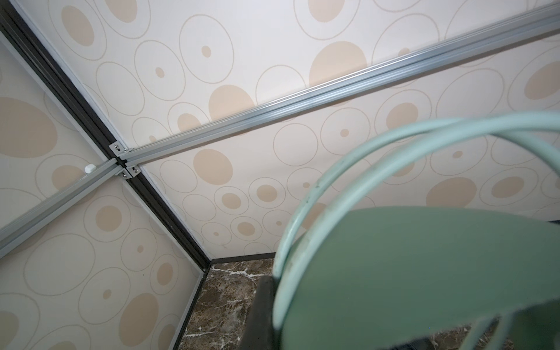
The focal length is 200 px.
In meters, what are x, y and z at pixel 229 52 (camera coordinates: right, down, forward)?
(-0.089, -0.214, 0.365)

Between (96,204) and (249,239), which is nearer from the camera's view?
(96,204)

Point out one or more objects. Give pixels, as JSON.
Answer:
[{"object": "green chair", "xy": [409, 273]}]

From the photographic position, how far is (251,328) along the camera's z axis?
66 millimetres

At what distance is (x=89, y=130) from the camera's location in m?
0.455

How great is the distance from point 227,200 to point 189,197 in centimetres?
11.7

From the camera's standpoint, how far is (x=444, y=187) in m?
0.469

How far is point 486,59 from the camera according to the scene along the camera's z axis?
0.327m

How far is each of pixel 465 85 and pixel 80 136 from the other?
0.798 meters

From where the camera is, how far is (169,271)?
0.603m

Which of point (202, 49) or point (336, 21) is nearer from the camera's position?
point (336, 21)

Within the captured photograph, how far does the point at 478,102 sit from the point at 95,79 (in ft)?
2.524

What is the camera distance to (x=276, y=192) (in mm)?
538

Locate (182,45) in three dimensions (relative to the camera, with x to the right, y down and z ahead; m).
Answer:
(-0.177, -0.227, 0.366)

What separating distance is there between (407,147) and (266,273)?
60.2 centimetres

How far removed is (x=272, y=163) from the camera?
48.7 centimetres

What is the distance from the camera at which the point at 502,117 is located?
0.060 m

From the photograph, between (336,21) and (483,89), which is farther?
(483,89)
